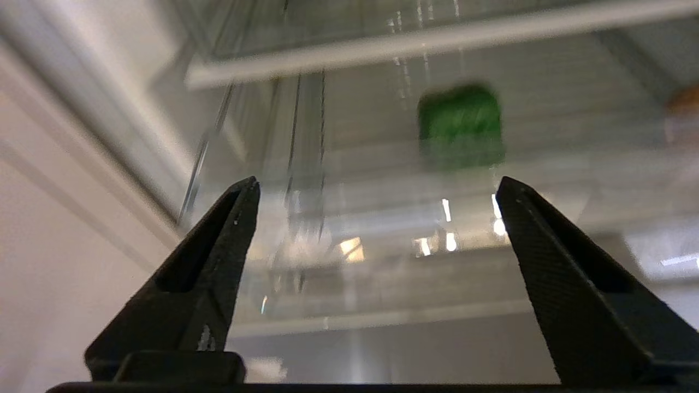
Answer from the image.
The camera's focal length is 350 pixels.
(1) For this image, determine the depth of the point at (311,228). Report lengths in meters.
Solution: approximately 0.348 m
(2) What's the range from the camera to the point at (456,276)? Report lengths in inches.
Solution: approximately 13.6 in
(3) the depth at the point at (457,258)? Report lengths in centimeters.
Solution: approximately 35.3 cm
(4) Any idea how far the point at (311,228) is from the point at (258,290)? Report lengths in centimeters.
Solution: approximately 8.4 cm
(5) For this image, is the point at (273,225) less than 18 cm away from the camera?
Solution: no
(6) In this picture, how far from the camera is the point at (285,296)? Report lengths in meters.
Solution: approximately 0.350 m
